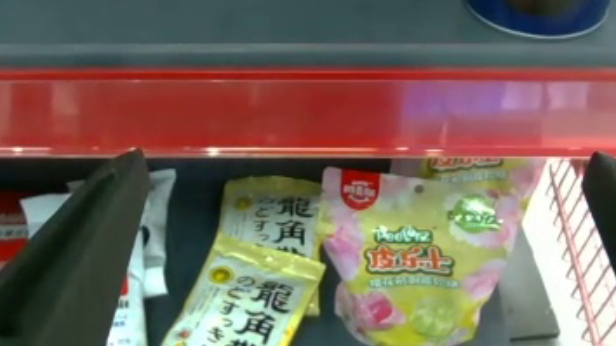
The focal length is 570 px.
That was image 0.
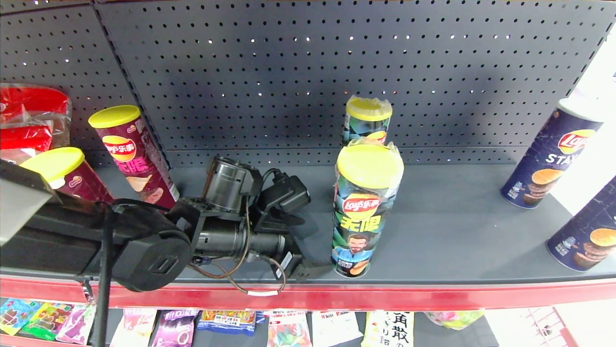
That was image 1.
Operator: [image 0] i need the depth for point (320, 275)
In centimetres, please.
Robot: 63.7 cm
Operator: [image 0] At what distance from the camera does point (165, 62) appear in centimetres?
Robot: 24.4 cm
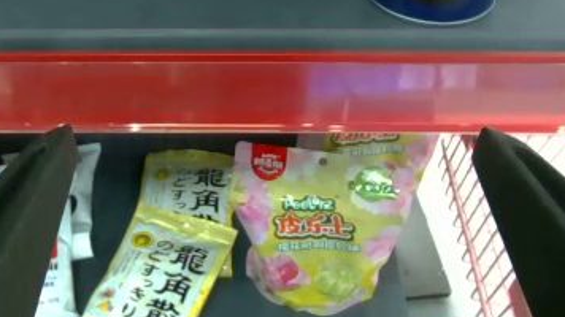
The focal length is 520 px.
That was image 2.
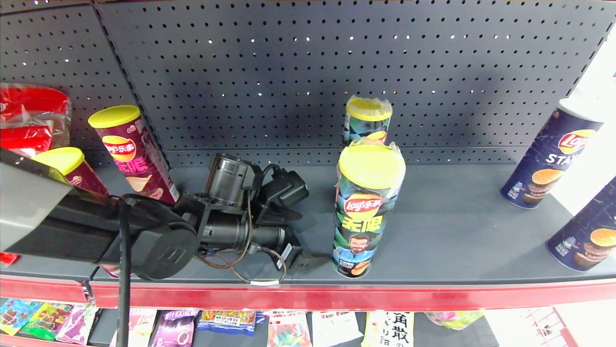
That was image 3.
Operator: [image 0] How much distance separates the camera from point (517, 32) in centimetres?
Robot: 25.0 cm
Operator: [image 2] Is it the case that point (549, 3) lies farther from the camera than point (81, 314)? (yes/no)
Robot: no
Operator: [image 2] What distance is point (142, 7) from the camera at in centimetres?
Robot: 25.5 cm
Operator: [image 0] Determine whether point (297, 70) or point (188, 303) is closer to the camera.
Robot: point (297, 70)
